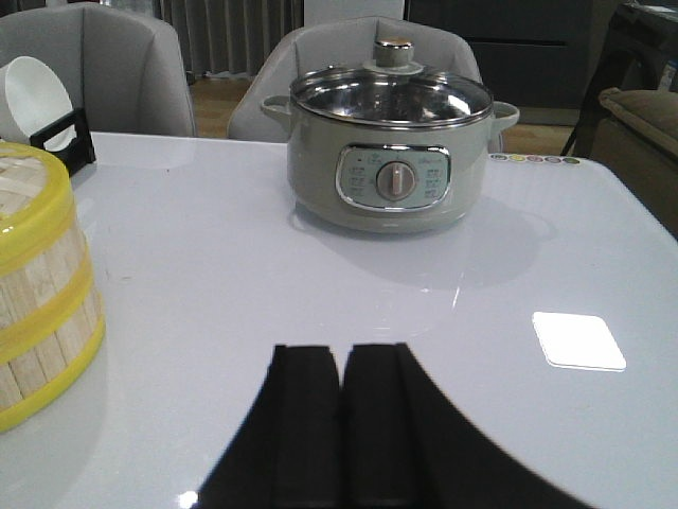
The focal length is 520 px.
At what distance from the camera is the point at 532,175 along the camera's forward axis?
2.544 feet

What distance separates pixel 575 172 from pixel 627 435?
1.646ft

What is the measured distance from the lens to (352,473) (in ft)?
0.264

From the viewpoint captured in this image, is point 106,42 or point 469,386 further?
point 106,42

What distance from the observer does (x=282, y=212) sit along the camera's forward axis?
654mm

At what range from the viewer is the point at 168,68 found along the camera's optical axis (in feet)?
2.989

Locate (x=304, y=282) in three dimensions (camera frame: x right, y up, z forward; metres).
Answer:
(-0.031, -0.041, 0.527)

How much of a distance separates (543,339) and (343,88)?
35.6 cm

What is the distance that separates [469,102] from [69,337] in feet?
1.549

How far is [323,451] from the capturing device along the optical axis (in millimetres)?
84

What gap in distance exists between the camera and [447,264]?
0.565 m

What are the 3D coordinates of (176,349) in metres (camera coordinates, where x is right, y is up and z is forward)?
(-0.134, -0.090, 0.441)

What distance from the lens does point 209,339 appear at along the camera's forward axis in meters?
0.452

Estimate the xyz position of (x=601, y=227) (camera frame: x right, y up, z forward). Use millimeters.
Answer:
(330, 18, 653)

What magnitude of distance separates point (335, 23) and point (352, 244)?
1.830 feet

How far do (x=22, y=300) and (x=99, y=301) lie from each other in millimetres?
108

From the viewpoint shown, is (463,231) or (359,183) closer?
(359,183)

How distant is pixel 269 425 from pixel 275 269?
0.460 metres

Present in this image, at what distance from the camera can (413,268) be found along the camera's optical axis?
0.556 m

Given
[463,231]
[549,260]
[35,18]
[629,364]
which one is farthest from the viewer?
[35,18]

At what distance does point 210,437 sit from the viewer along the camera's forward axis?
0.369 metres

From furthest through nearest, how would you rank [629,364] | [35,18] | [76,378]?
[35,18]
[629,364]
[76,378]
